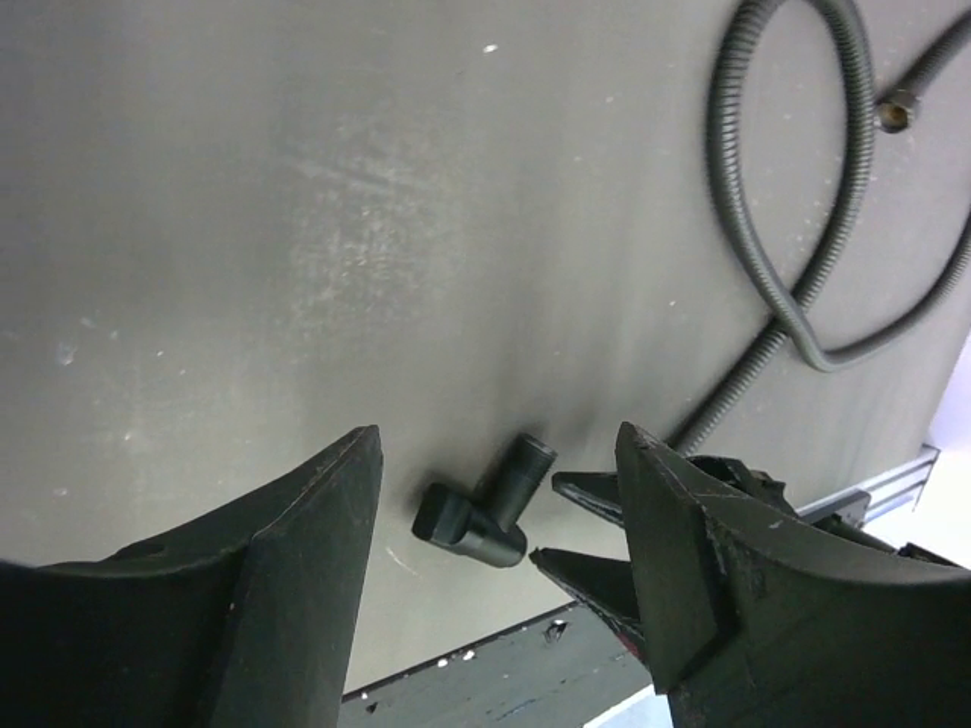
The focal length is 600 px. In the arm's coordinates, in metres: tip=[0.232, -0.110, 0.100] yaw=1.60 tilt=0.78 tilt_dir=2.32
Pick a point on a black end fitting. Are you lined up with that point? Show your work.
Black end fitting: at (463, 527)
Spot straight below the gripper: (352, 343)
Gap right in the image ~ 0.034 m
Gap up in the image ~ -0.087 m
Image right, in the arm's axes = (cos(yaw), sin(yaw)) = (cos(1.60), sin(1.60)) = (-0.029, 1.000)
Image up, in the arm's axes = (-sin(yaw), cos(yaw)) = (-1.000, -0.029)
Move = gap right * image right + gap up * image up = 0.034 * (-0.029, 1.000) + (-0.087) * (-1.000, -0.029) = (0.086, 0.037) m
New position = tip + move = (0.232, -0.110) + (0.086, 0.037) = (0.318, -0.073) m
Distance to move = sqrt(0.086**2 + 0.037**2) = 0.094 m
Lined up (within 0.02 m)? 0.094 >= 0.02, so no
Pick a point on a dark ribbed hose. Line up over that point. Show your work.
Dark ribbed hose: at (791, 325)
Spot straight below the gripper: (352, 343)
Gap right in the image ~ 0.279 m
Gap up in the image ~ -0.044 m, ignoring height (the point only appears above the landing spot because of the viewpoint)
Image right, in the arm's axes = (cos(yaw), sin(yaw)) = (cos(1.60), sin(1.60)) = (-0.029, 1.000)
Image up, in the arm's axes = (-sin(yaw), cos(yaw)) = (-1.000, -0.029)
Move = gap right * image right + gap up * image up = 0.279 * (-0.029, 1.000) + (-0.044) * (-1.000, -0.029) = (0.036, 0.280) m
New position = tip + move = (0.232, -0.110) + (0.036, 0.280) = (0.268, 0.170) m
Distance to move = sqrt(0.036**2 + 0.280**2) = 0.282 m
Lined up to begin with (within 0.02 m)? 0.282 >= 0.02, so no
